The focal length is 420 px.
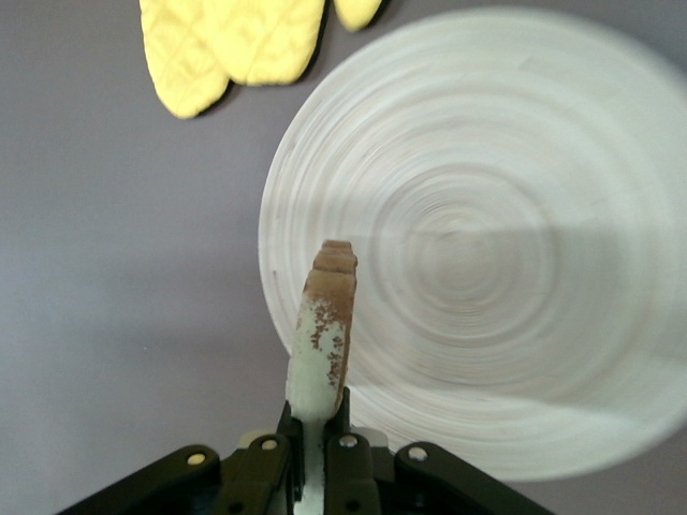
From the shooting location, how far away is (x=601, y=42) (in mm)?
209

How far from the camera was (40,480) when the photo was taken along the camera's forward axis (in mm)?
715

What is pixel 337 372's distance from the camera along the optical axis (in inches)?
4.89

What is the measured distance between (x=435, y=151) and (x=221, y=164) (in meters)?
0.21

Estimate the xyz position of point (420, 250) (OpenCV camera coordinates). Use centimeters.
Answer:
(5.5, -0.6, 30.6)

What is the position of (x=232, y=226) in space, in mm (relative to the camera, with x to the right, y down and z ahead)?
(-109, -31, 397)

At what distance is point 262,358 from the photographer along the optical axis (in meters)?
0.42

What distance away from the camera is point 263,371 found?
420 mm

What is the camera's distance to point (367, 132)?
0.953 feet

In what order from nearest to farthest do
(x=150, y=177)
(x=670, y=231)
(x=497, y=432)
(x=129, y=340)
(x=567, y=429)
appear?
(x=670, y=231) < (x=567, y=429) < (x=497, y=432) < (x=150, y=177) < (x=129, y=340)

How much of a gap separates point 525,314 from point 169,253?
35.7 cm

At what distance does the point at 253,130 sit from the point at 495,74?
0.679ft

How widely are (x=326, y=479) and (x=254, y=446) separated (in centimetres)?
2.9

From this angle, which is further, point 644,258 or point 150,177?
point 150,177

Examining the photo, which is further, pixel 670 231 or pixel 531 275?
pixel 531 275

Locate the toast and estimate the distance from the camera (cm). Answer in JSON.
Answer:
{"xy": [321, 334], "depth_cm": 12.3}

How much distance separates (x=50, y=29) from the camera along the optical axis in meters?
0.45

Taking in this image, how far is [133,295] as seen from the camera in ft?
1.61

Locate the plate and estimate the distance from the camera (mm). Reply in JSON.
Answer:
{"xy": [515, 279], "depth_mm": 278}
